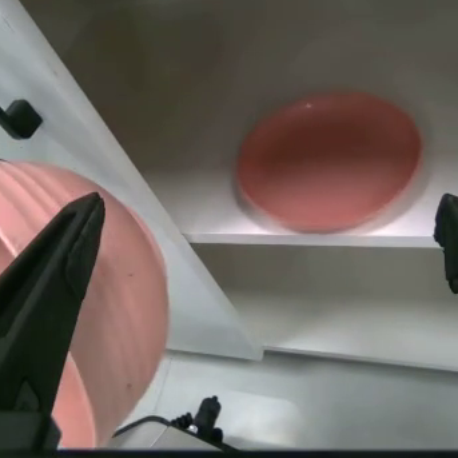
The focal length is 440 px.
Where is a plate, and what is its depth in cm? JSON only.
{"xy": [329, 160], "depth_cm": 39.9}
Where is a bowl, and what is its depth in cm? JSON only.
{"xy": [103, 298], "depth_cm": 15.9}
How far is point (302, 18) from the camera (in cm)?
57.0
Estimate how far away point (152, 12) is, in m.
0.679
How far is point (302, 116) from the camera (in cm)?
43.7
